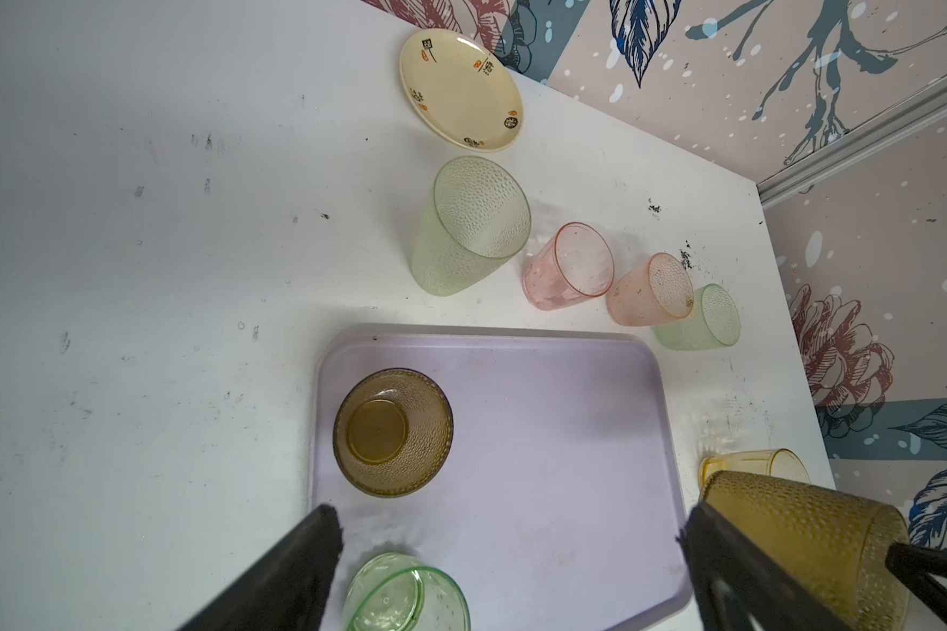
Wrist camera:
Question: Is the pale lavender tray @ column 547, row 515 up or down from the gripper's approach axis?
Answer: down

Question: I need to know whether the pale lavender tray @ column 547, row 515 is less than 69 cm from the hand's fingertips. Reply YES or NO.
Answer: YES

